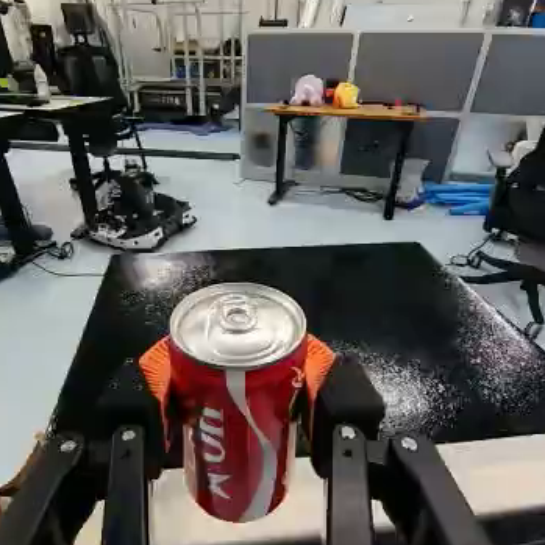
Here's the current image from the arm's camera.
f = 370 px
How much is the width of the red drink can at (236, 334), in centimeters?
4.7 centimeters
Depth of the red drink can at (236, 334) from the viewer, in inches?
6.0 inches
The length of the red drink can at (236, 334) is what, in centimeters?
11.8 centimeters
